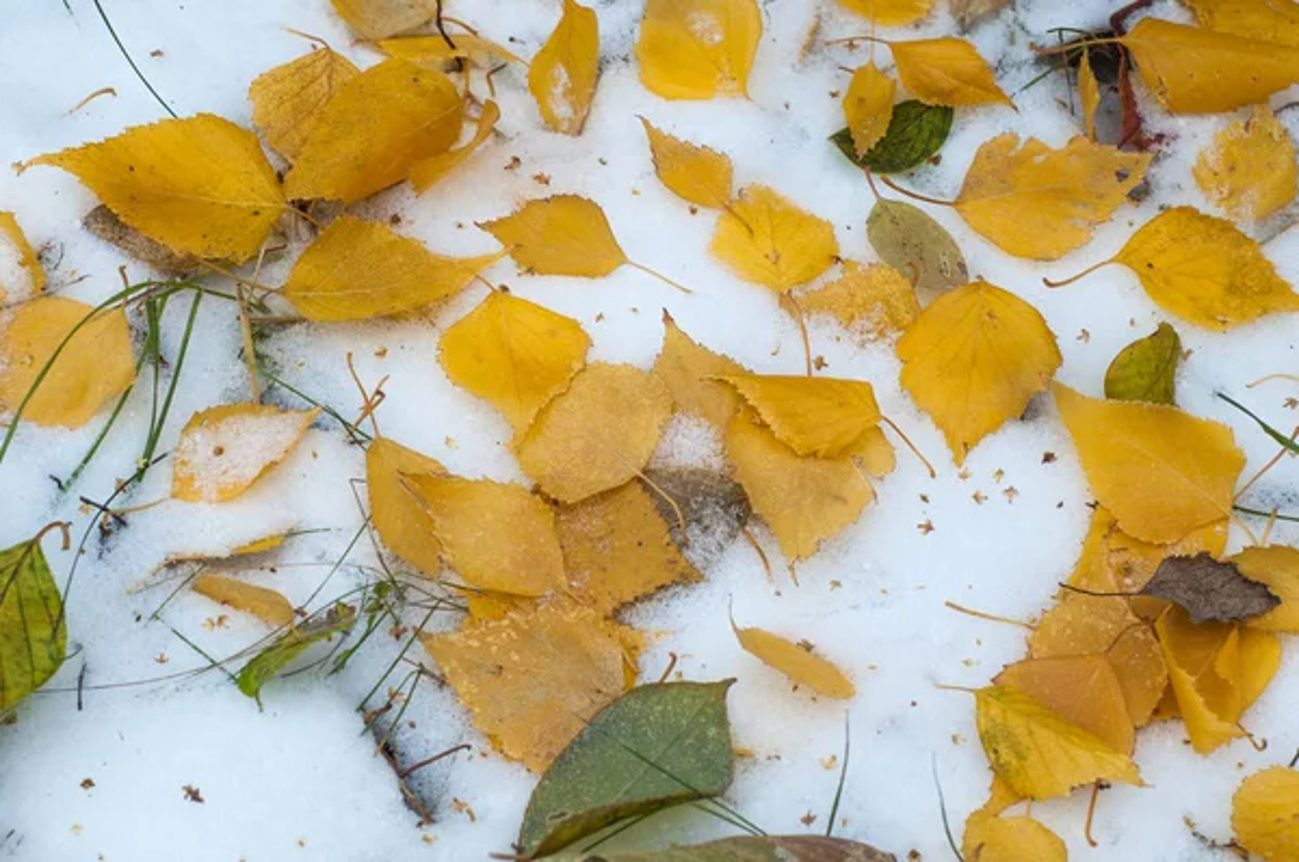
1. how far away is the point at (884, 48) from the camera in this shot
Use m. Roughly is fine.
0.52
2. Range to the green leaf located at (901, 137) in m? Roughly is fine.
0.51
3. Give me the direct distance from the birch leaf located at (185, 185) to the green leaf located at (901, 137). Use m. Roughly is fine.
0.17
4. Calculate the distance from the point at (667, 150) to the leaf lying flat on snow located at (633, 763). Use m. Roughly is fine.
0.15
5. In this picture, how far from the camera is the leaf lying flat on snow located at (633, 763) in m? Roughly is fine.
0.45
6. Measure the point at (884, 48) to the point at (16, 217), straight line. Use m. Roughly is fine.
0.21
